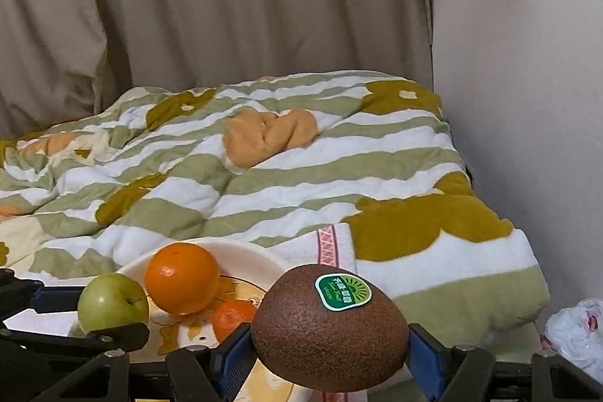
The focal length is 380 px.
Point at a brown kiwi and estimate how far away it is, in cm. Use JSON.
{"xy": [318, 339], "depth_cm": 11.7}
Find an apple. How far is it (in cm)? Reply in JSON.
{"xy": [112, 303], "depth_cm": 21.4}
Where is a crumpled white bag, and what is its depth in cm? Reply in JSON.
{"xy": [583, 334], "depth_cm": 49.0}
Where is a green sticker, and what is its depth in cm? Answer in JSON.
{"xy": [343, 292], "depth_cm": 12.6}
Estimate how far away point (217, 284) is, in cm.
26.9
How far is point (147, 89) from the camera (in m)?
1.18
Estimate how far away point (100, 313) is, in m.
0.21
